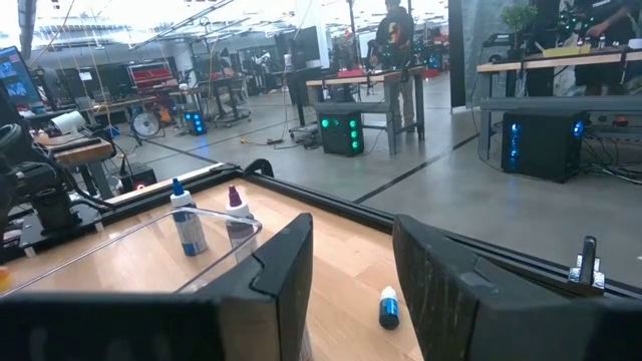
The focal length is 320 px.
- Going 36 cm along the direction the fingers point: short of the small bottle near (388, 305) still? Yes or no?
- no
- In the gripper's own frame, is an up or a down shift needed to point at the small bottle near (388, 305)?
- down
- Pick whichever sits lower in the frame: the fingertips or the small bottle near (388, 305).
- the small bottle near (388, 305)
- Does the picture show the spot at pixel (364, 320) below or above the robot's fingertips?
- below
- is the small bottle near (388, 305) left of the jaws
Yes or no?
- no
